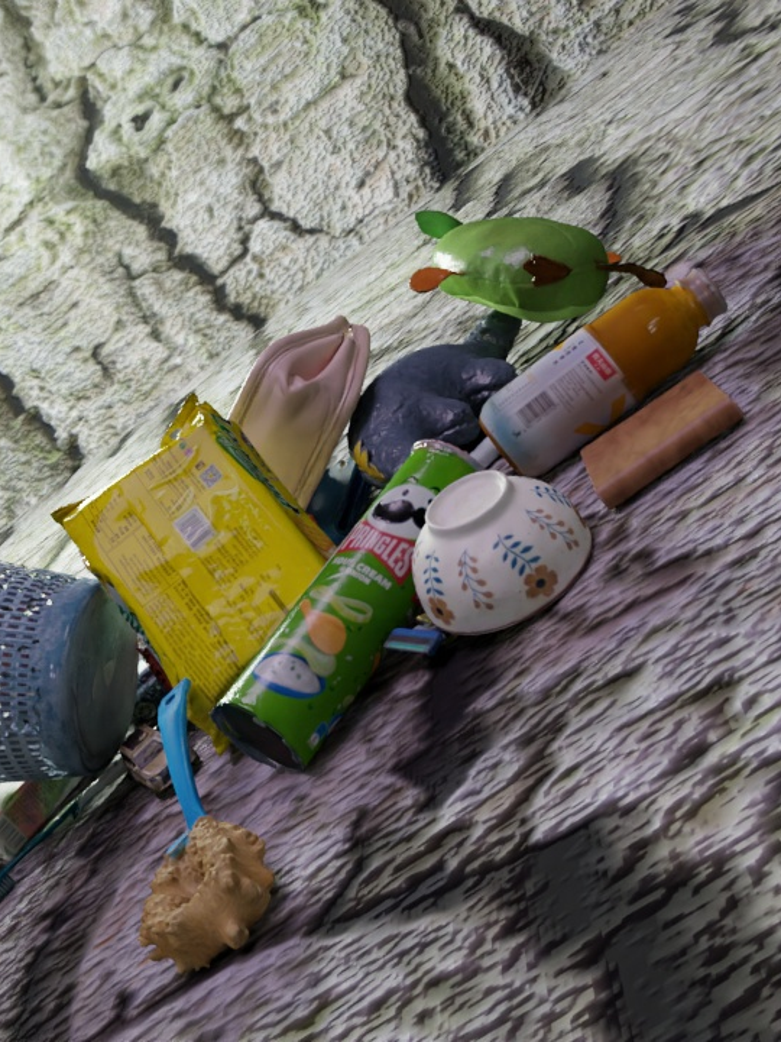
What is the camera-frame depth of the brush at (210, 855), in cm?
78.7
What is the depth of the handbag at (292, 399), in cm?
118.1
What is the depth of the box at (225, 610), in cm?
104.2
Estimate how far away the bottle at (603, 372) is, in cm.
94.6
